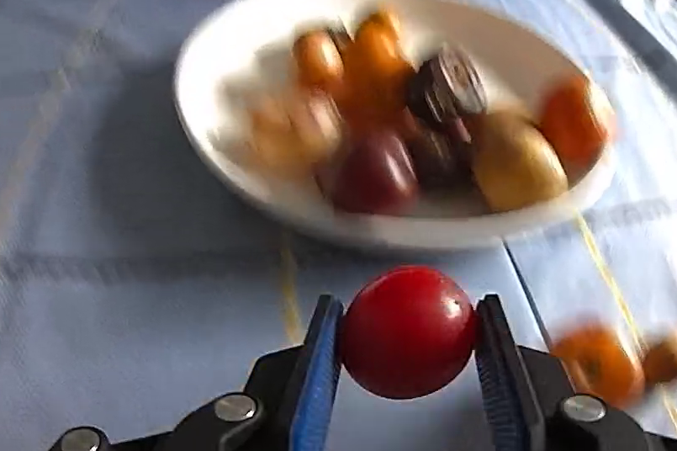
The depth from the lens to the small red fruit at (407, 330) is 4.4 inches.
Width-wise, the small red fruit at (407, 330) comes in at 1.3 inches.
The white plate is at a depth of 12.2 inches.
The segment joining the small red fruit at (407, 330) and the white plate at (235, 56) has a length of 10.0 inches.
